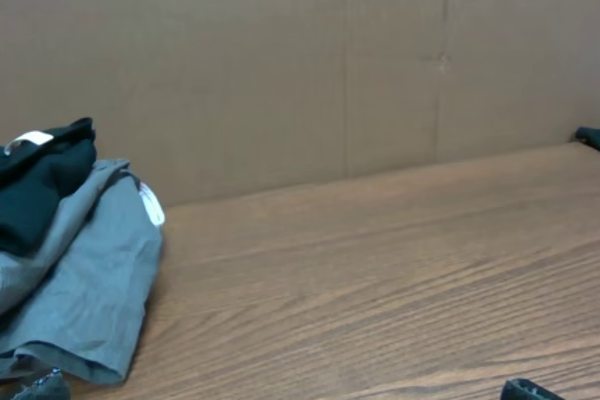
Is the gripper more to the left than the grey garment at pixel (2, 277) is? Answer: no
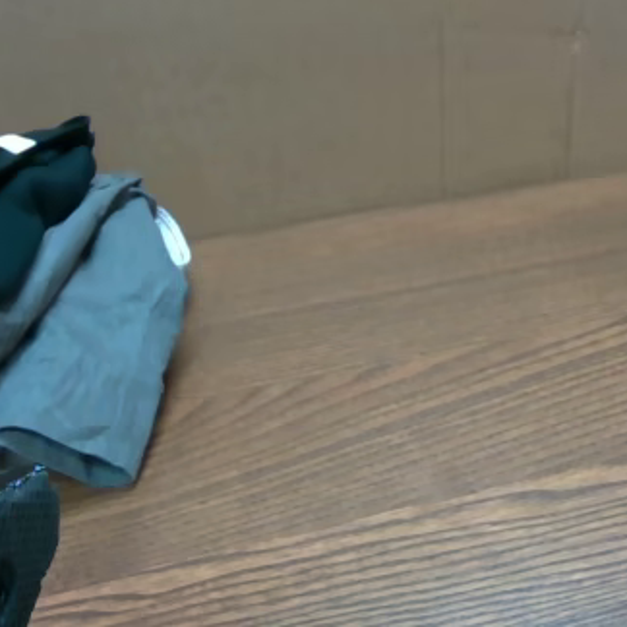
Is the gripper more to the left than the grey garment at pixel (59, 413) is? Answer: no
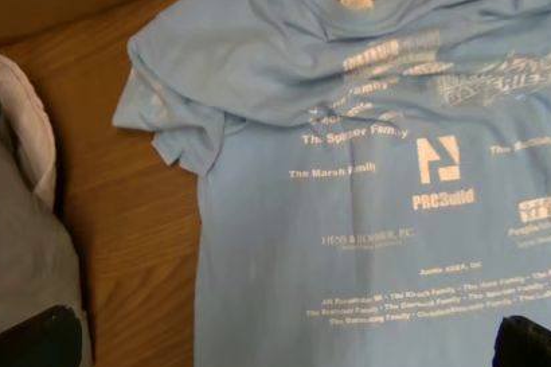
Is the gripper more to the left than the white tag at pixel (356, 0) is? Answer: yes
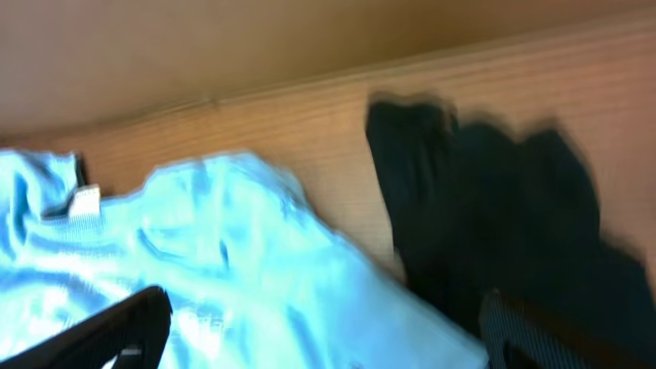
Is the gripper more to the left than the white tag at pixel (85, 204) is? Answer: no
